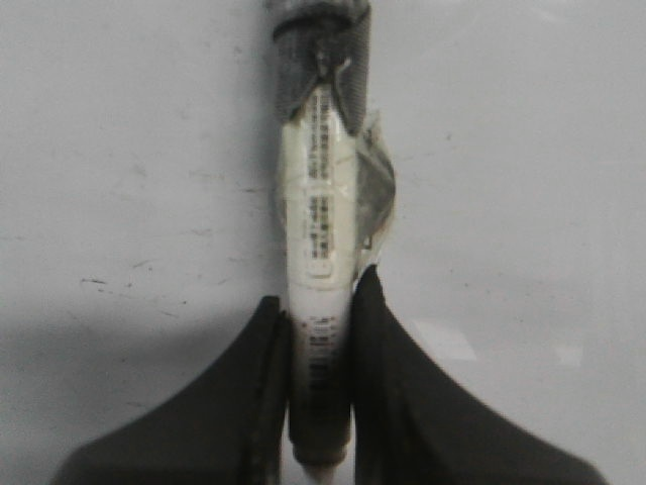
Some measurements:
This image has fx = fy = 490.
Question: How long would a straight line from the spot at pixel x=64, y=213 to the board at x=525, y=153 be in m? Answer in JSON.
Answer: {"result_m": 0.130}

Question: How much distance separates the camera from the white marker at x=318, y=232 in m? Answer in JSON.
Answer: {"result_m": 0.101}

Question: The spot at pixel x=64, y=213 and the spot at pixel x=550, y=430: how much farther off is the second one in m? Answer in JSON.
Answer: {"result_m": 0.026}

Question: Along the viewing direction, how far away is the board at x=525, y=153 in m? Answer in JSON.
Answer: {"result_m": 0.133}

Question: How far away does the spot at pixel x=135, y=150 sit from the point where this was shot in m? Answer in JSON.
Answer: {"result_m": 0.135}

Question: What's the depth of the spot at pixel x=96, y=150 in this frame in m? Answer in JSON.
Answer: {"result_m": 0.136}

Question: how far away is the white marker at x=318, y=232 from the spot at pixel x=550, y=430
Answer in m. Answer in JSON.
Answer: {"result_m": 0.124}

